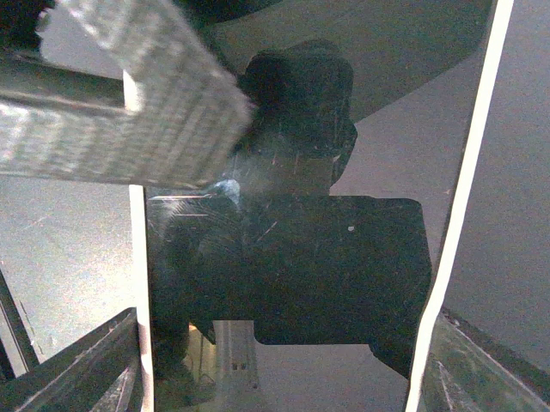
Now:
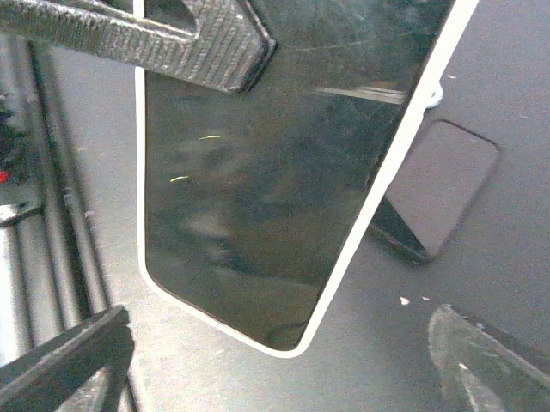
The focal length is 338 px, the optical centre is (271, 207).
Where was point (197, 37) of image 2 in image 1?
moved
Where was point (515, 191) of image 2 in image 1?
[525, 86]
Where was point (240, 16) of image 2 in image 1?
moved
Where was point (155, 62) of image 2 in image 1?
moved
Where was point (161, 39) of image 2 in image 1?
moved
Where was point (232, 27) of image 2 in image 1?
moved
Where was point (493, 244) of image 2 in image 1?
[502, 160]
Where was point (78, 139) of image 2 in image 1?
out of view
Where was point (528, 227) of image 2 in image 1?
[547, 132]
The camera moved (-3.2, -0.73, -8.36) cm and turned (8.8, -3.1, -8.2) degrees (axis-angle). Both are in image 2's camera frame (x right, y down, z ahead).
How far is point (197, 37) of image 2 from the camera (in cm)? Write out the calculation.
Same point in image 1: it moved, so can't triangulate
Estimated depth: about 7.1 cm
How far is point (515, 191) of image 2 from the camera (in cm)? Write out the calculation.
Same point in image 1: (525, 86)
Lens distortion: small
Corrected for the turn = (525, 86) rotated by (-8.8, 3.1, 8.2) degrees = (557, 176)
Shift in x = 557 - 515 = 42 px
Pixels from centre = 557 - 271 = 286 px
Depth = (focal length * move right - pixels from centre * move ahead) / shift = (338 * (-3.2) - 286 * (-8.36)) / 42 = (-1081.6 - (-2390.96)) / 42 = 1309.36 / 42 = 31.2 cm
